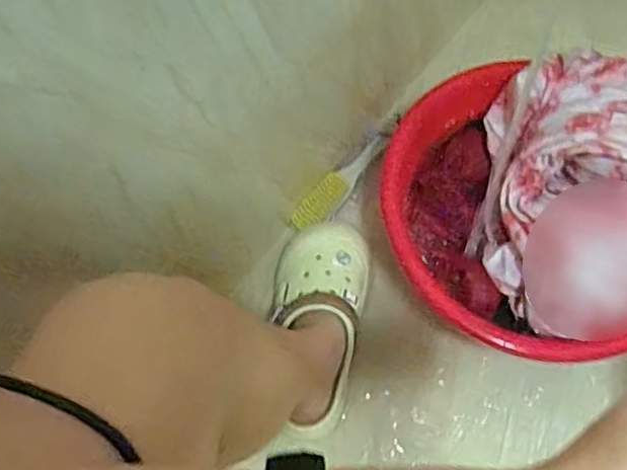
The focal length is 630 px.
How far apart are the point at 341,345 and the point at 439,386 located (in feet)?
0.463

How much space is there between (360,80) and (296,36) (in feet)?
0.616

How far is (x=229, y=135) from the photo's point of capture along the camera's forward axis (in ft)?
1.779

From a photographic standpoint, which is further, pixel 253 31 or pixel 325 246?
pixel 325 246

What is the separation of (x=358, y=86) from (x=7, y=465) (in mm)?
558

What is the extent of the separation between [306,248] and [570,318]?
0.993ft

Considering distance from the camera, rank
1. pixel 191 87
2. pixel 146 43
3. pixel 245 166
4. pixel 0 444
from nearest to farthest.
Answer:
1. pixel 0 444
2. pixel 146 43
3. pixel 191 87
4. pixel 245 166

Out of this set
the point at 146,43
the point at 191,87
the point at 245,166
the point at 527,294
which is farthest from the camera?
the point at 527,294

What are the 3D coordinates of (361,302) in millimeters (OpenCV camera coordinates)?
(56, 79, 736)

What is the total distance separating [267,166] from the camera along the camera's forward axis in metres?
0.654

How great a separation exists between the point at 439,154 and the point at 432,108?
55 millimetres

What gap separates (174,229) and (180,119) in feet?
0.404

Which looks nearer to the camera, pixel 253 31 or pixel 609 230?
pixel 253 31

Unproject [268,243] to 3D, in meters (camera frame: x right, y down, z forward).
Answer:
(-0.054, 0.011, 0.777)

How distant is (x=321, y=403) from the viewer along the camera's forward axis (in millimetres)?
688

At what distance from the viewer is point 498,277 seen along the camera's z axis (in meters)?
0.698

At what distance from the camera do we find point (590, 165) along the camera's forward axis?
0.645m

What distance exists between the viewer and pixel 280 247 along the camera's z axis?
796mm

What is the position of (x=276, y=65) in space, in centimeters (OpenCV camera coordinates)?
(-3.2, -14.6, 54.8)

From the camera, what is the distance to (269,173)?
669mm

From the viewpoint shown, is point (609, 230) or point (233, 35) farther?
point (609, 230)

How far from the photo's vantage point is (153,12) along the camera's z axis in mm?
383

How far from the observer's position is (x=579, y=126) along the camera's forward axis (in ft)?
2.068
